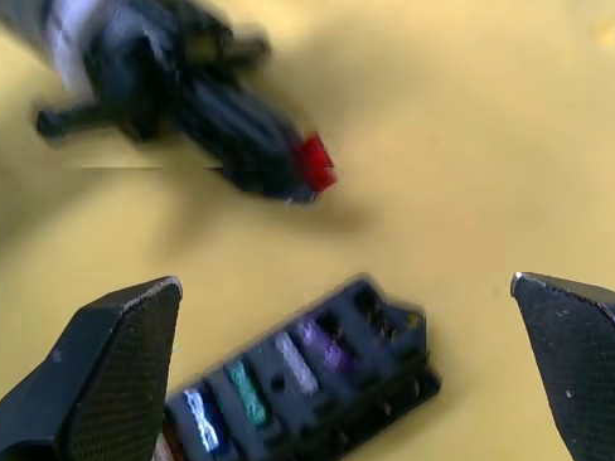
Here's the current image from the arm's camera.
[request] Tell me the distance from the viewpoint to the spot at [354, 20]. I need it in centimetres.
[reply] 26.1 centimeters.
[request] Estimate how far from the lens the spot at [18, 267] is. I need it in centimetres.
[reply] 20.8 centimeters.
[request] Looking at this photo, what's the depth of the spot at [28, 216]? I need it in centimetres.
[reply] 22.2 centimeters.
[request] What is the true 3D distance from the spot at [527, 316] to the spot at [454, 365]? I need it in centimetres.
[reply] 7.3 centimeters.
[request] Check which of the spot at [527, 316] and the spot at [454, 365] is farther from the camera.
[reply] The spot at [454, 365].
[request] the camera and the spot at [357, 62] less than 10 centimeters apart? (Y/N)
[reply] N.
[request] please estimate depth for the spot at [280, 447]
I need it in centimetres.
[reply] 13.8 centimeters.
[request] distance the spot at [28, 216] and the spot at [354, 20]
I need it in centimetres.
[reply] 18.7 centimeters.
